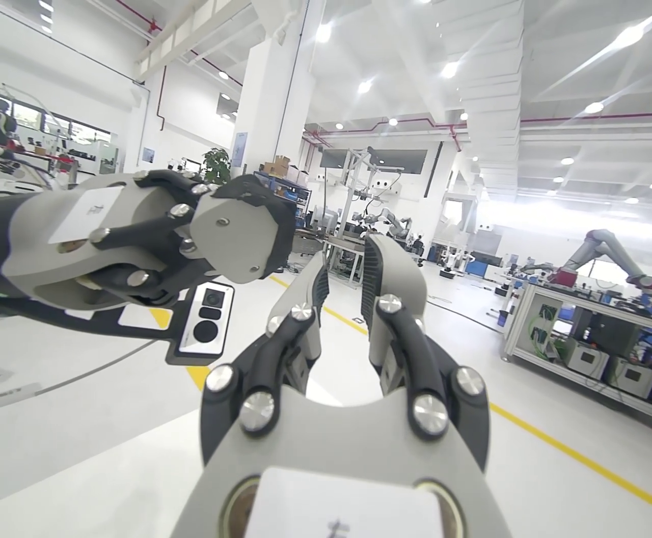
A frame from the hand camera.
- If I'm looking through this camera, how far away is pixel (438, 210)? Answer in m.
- roughly 7.05 metres
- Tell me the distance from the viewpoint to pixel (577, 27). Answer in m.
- roughly 3.41 metres
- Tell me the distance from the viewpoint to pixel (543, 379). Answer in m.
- roughly 2.29 metres
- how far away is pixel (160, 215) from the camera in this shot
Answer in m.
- roughly 0.12 metres
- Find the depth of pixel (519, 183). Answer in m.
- roughly 6.98 metres
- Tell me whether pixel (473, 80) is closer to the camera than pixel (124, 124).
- yes
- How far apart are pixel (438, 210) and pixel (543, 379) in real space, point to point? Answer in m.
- roughly 5.49 metres
